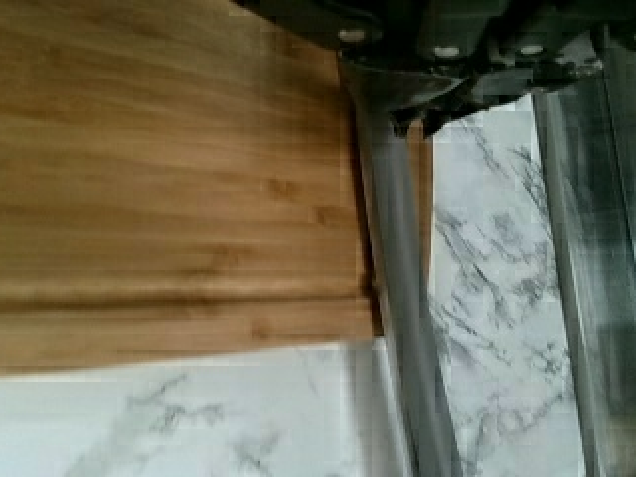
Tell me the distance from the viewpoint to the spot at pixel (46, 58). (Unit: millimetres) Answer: Roughly 152mm from the viewpoint.
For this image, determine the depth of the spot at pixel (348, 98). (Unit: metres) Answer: Around 0.221m.
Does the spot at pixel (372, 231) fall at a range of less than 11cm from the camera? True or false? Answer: false
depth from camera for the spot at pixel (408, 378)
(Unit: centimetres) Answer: About 20.1cm.
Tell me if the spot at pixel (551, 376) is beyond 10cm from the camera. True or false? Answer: true
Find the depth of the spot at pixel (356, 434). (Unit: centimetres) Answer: Its depth is about 23.0cm.
